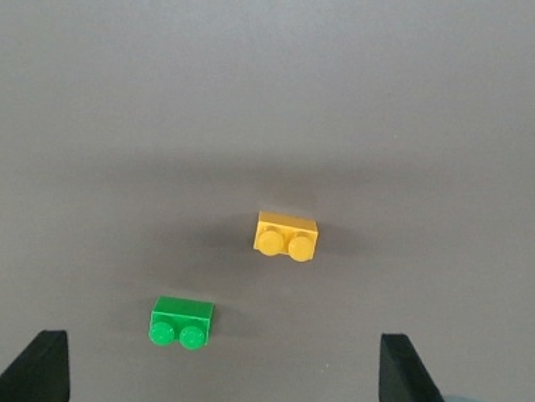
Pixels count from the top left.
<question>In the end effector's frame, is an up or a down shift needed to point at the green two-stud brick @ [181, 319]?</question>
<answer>Go down.</answer>
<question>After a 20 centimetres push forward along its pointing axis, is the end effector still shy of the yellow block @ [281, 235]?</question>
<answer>yes</answer>
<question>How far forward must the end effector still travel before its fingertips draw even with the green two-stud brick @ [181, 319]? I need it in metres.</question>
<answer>0.379 metres or so.</answer>
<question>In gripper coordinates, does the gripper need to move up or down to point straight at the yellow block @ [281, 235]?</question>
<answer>It's down.</answer>
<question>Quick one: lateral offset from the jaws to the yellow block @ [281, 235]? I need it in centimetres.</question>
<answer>3.1 centimetres to the right, more or less.</answer>
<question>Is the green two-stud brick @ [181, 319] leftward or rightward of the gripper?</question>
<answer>left</answer>
